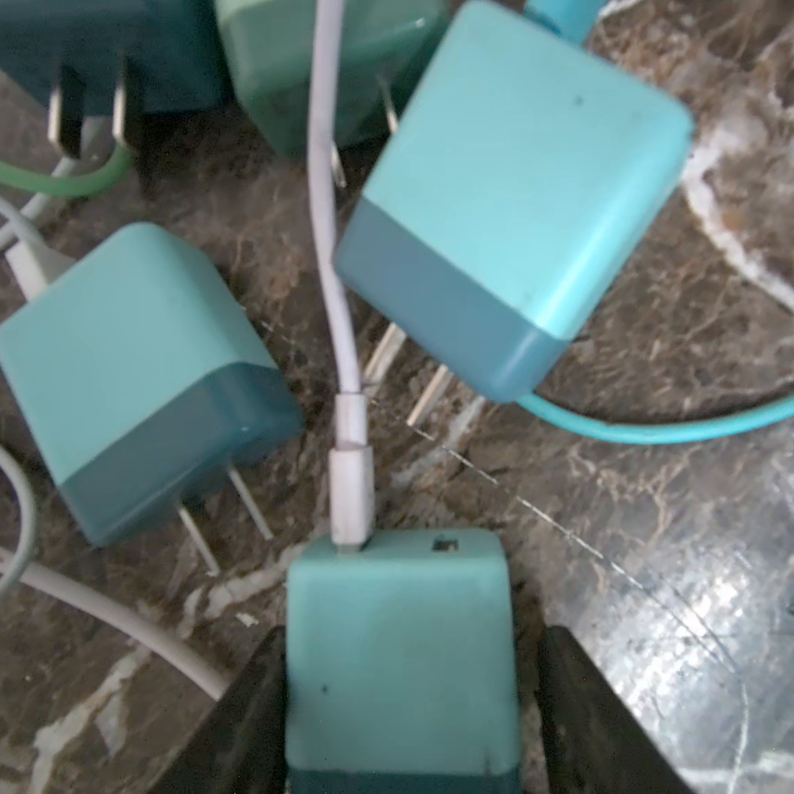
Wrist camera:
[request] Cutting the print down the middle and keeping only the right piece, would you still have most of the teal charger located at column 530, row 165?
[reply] yes
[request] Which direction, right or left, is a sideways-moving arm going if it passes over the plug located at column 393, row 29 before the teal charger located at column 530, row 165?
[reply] right
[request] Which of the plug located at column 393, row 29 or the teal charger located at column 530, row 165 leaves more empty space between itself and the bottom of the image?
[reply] the plug
